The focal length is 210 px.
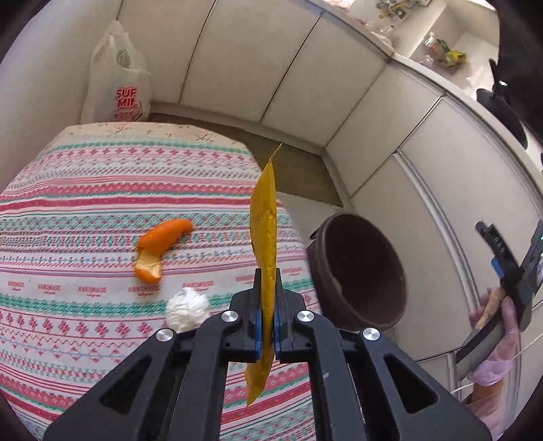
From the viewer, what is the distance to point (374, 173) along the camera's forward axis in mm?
782

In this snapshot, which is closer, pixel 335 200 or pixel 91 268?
pixel 91 268

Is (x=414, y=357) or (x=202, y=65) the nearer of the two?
(x=414, y=357)

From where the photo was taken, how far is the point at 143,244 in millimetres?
229

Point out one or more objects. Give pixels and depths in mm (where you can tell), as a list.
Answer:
- orange peel [160, 250]: 242 mm
- white plastic shopping bag [115, 81]: 456 mm
- brown trash bin [360, 271]: 525 mm
- crumpled white tissue [187, 309]: 203 mm
- patterned tablecloth [85, 210]
- yellow wrapper [264, 216]

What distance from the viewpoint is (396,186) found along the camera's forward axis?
26.47 inches

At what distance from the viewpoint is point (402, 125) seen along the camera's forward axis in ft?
2.106

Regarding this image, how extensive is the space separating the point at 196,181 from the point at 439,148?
0.750 meters

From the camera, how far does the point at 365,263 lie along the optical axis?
1.665ft

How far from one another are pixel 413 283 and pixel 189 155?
744 mm

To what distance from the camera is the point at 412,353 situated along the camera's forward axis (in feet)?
1.548

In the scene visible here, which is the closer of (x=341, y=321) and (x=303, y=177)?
(x=341, y=321)

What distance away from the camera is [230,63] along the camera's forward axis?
2.220 ft

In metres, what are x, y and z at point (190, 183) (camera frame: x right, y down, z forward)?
(-0.134, -0.072, 0.344)

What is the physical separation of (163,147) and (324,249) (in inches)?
14.30

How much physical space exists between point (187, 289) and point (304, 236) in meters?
0.596

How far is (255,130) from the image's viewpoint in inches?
39.55

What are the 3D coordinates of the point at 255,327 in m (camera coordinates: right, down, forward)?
(-0.005, 0.038, 0.070)
